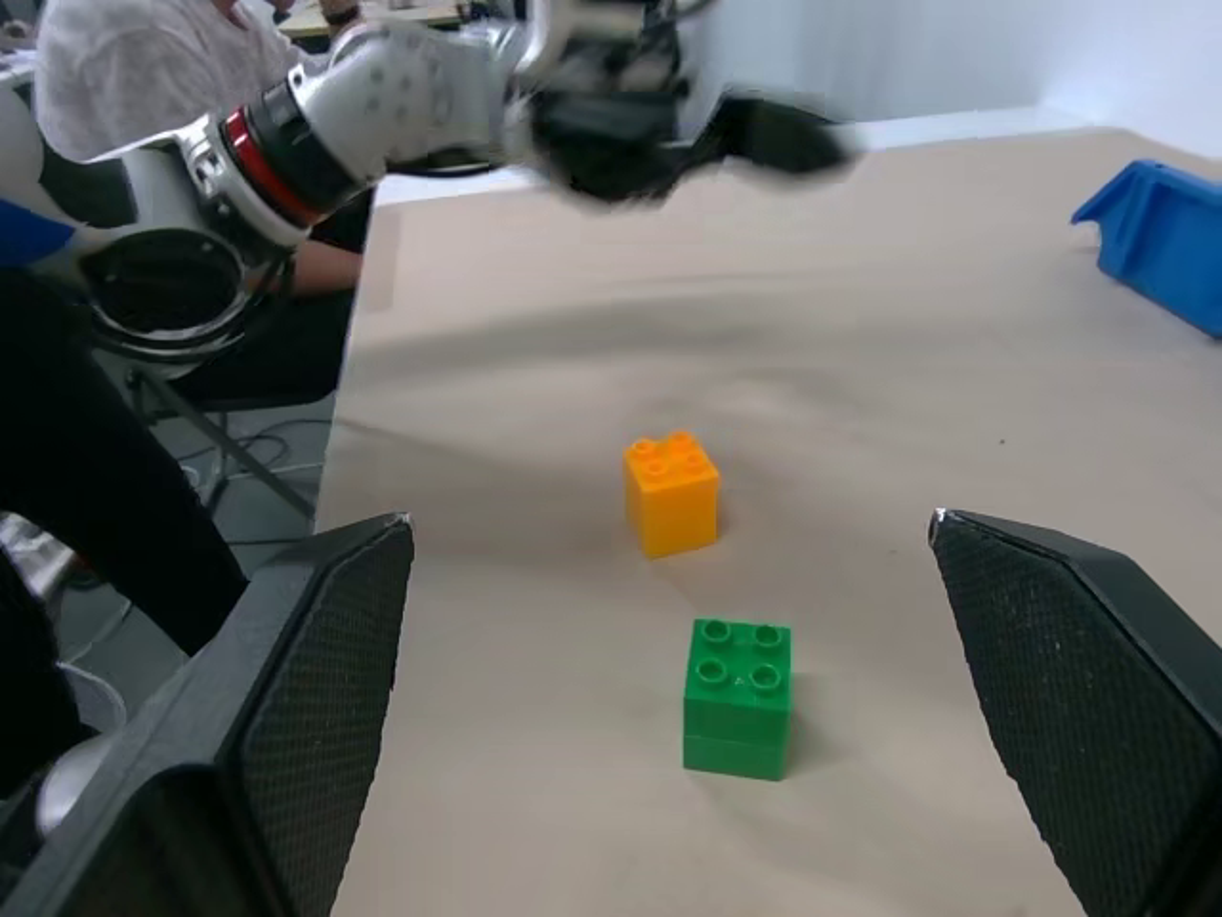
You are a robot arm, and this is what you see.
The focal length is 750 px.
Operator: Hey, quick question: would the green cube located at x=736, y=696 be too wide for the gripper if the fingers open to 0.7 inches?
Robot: Yes
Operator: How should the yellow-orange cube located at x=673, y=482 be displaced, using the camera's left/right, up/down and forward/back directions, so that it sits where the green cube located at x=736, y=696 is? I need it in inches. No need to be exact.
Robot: Right 0 inches, then down 2 inches, then back 3 inches
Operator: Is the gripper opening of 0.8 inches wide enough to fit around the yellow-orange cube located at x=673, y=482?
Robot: No
